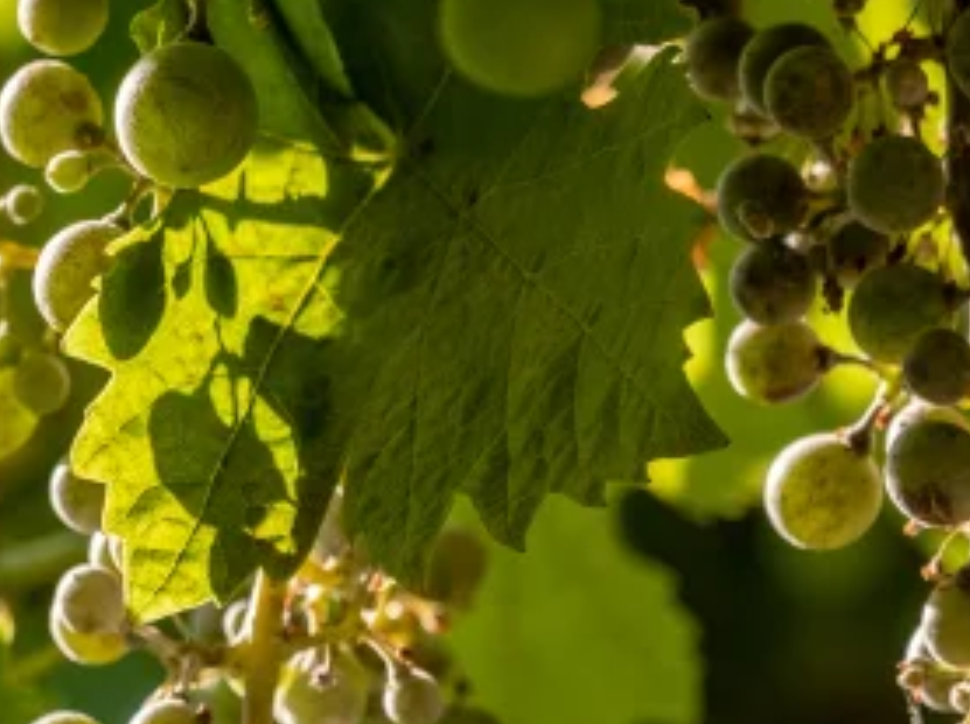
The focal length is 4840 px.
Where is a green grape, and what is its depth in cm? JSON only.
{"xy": [520, 19], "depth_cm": 42.5}
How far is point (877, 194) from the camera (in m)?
0.476
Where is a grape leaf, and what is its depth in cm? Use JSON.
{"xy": [400, 267], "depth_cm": 50.6}
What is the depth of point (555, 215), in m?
0.503
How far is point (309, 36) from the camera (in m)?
0.506
